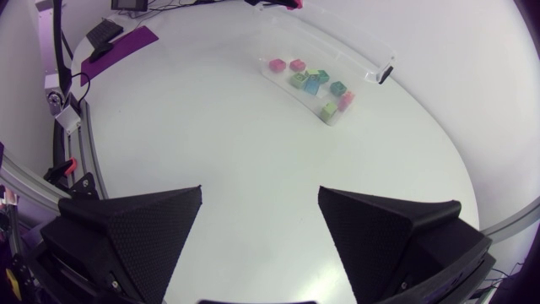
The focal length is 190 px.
Q: Can you tell how far pixel column 414, row 121 is from the camera? [inches] Tell me briefly.
A: Depth: 17.9 inches.
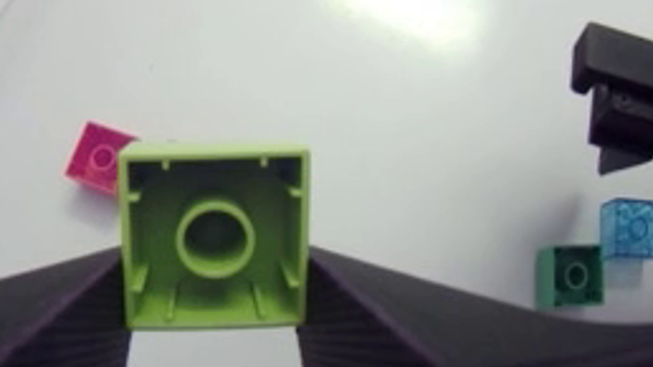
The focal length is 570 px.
Q: Can you tell how far pixel column 380, row 254 is from the camera? [inches] Tell me briefly.
A: Depth: 11.5 inches.
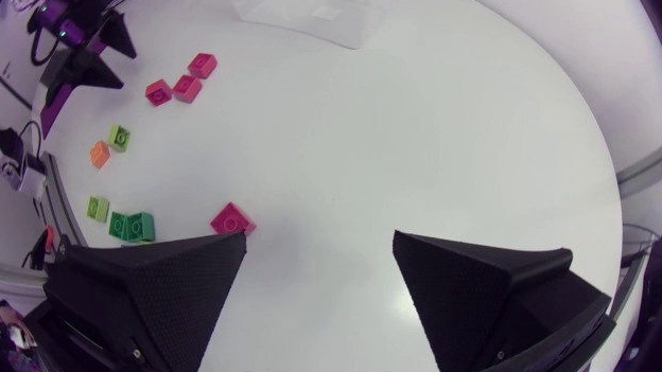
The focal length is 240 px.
Q: Can you tell how far pixel column 418, row 262 is from the camera? [inches] Tell me briefly.
A: Depth: 3.3 inches.
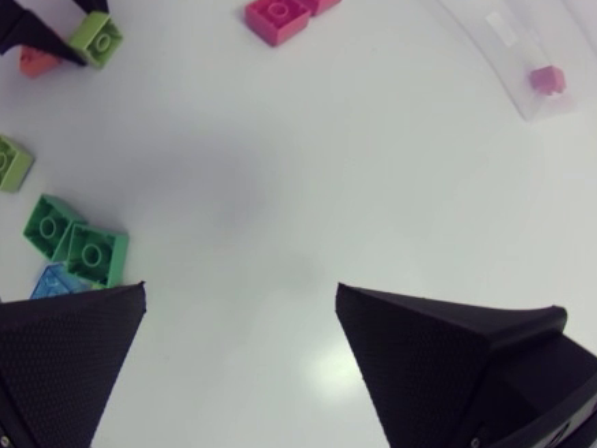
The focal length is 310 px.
Q: Can you tell how far pixel column 230, row 120 is from the camera? [inches] Tell me briefly.
A: Depth: 7.3 inches.
